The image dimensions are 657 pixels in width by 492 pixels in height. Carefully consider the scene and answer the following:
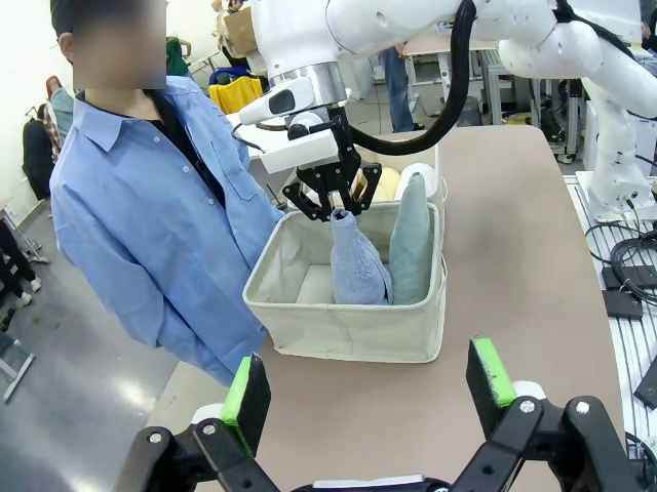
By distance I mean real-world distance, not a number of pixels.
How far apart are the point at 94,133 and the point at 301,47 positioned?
0.379m

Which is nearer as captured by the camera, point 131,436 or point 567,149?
point 131,436

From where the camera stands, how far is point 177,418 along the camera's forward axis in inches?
61.76

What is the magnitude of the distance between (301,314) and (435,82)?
3735mm

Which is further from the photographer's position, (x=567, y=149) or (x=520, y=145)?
(x=567, y=149)

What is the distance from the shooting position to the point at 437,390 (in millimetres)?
496

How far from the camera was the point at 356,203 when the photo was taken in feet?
1.508

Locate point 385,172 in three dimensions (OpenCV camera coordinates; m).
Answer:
(0.129, -0.172, 0.802)

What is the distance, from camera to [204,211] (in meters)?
0.680

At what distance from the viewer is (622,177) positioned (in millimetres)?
735

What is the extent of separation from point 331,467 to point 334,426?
6.4 centimetres

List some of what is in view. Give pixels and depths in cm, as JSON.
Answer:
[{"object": "blue shirt", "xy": [154, 227], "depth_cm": 60.6}]

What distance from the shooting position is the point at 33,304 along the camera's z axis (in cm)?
275.1

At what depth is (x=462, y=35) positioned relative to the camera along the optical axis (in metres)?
0.333

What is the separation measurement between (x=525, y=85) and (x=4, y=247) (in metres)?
4.782

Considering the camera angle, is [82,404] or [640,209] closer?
[640,209]

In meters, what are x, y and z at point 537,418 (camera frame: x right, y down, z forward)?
(0.053, 0.043, 0.077)

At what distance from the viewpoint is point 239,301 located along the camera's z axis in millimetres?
747
